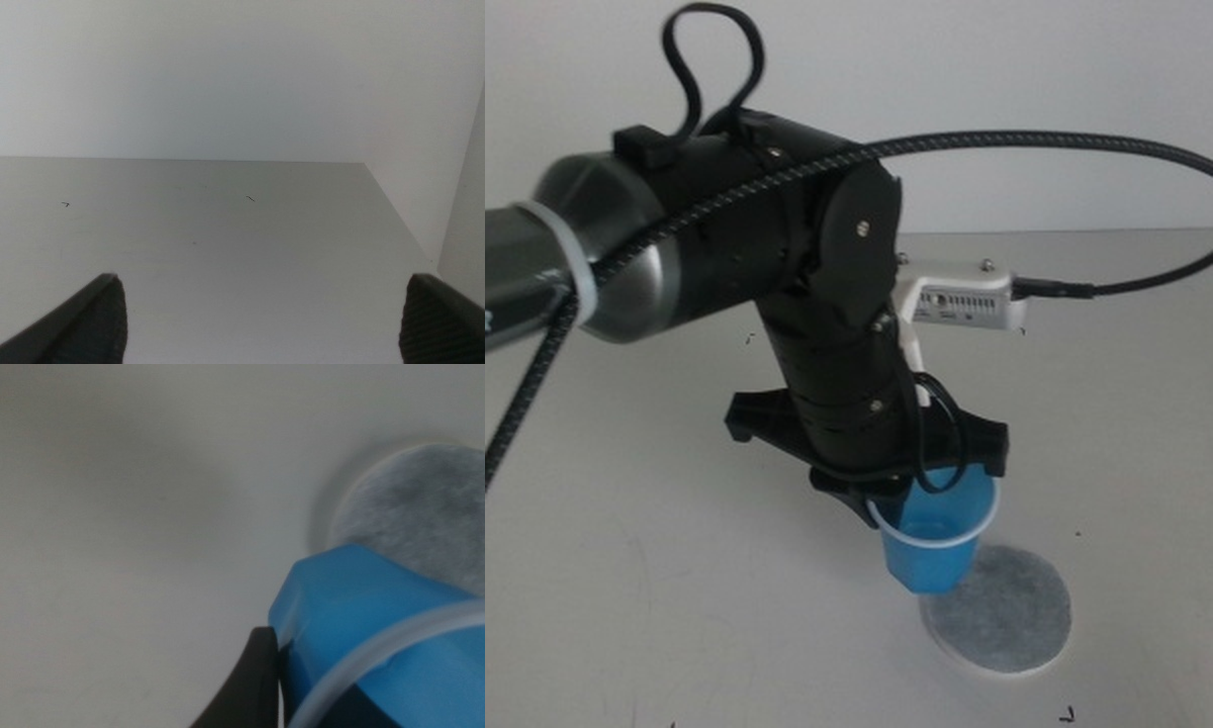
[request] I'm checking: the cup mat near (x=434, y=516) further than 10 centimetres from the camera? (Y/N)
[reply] Y
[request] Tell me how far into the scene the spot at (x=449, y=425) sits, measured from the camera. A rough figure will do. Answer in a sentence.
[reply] From the lens, the spot at (x=449, y=425) is about 20 centimetres away.
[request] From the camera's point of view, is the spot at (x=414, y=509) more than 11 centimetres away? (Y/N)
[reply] Y
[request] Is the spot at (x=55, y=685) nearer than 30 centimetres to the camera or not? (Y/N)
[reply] Y
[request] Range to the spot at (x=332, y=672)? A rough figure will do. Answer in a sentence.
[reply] The distance between the lens and the spot at (x=332, y=672) is 9 centimetres.
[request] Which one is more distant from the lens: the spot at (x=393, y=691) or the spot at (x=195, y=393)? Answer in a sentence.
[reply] Checking the spot at (x=393, y=691) against the spot at (x=195, y=393), the farther from the camera turns out to be the spot at (x=195, y=393).
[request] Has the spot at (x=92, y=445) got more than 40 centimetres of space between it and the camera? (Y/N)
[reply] N
